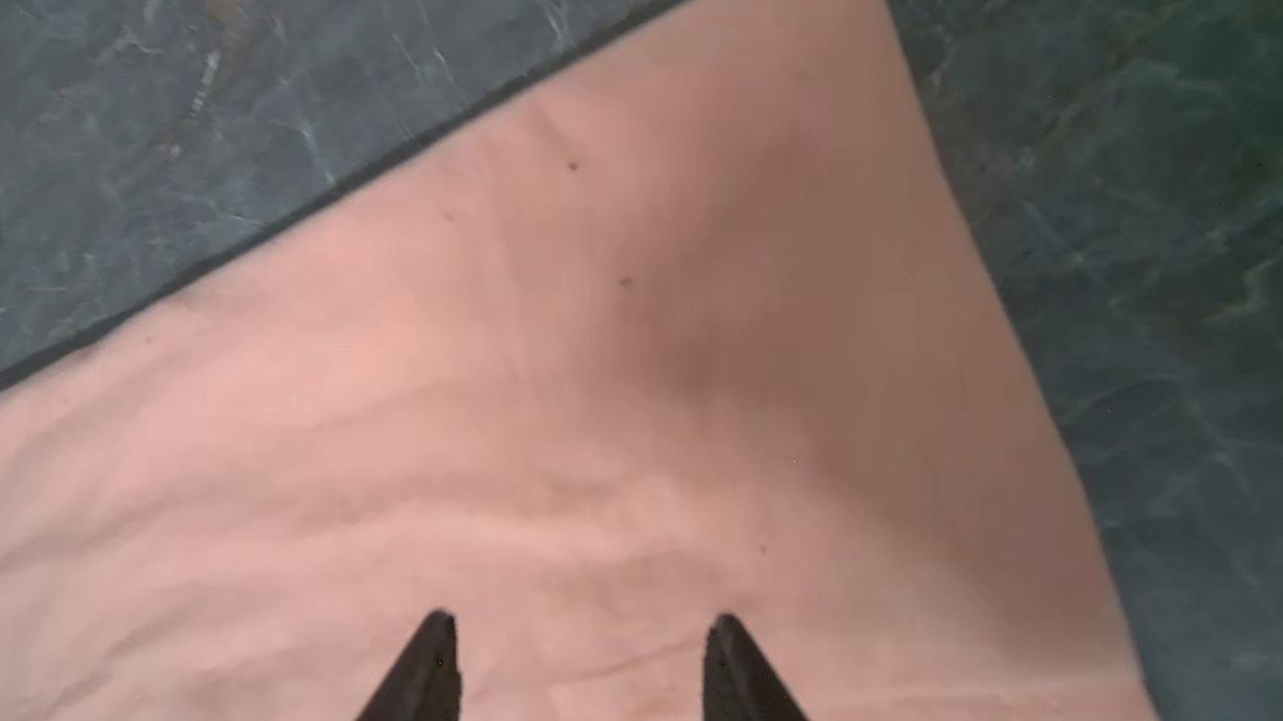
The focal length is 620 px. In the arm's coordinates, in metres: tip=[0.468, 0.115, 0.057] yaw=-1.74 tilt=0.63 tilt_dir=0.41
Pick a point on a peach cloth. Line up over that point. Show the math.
Peach cloth: at (623, 381)
Spot straight below the gripper: (652, 544)
Offset right in the image: about -0.006 m
Offset up in the image: about 0.033 m
Image right, in the arm's axes = (cos(yaw), sin(yaw)) = (cos(-1.74), sin(-1.74)) = (-0.168, -0.986)
Image up, in the arm's axes = (-sin(yaw), cos(yaw)) = (0.986, -0.168)
Move = offset right * image right + offset up * image up = -0.006 * (-0.168, -0.986) + 0.033 * (0.986, -0.168) = (0.034, 0.000) m
Goal = tip + move = (0.468, 0.115) + (0.034, 0.000) = (0.502, 0.115) m
Length of the move = sqrt(0.034^2 + 0.000^2) = 0.034 m
Lined up to begin with (within 0.02 m)? 0.034 >= 0.02, so no
